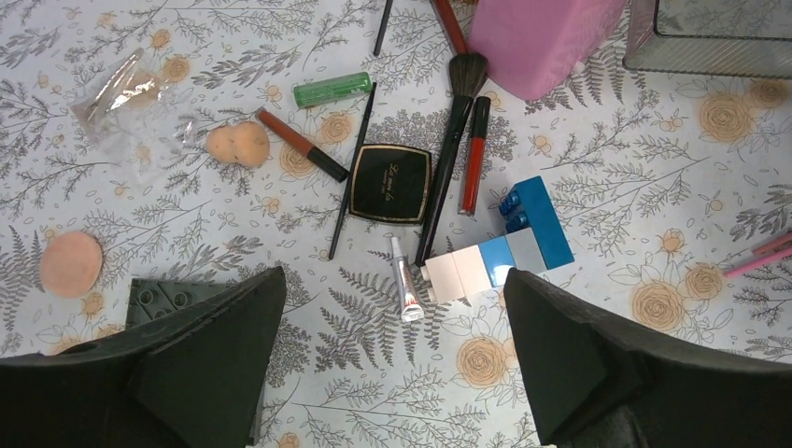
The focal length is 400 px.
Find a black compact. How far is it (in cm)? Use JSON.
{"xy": [391, 170], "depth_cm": 33.5}
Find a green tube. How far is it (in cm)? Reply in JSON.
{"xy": [320, 92], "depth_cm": 35.5}
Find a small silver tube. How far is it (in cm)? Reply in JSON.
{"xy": [408, 294], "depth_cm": 33.0}
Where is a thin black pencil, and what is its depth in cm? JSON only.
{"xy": [370, 105], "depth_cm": 36.2}
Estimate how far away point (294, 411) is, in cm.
33.2
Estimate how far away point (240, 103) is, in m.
0.379
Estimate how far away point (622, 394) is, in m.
0.071
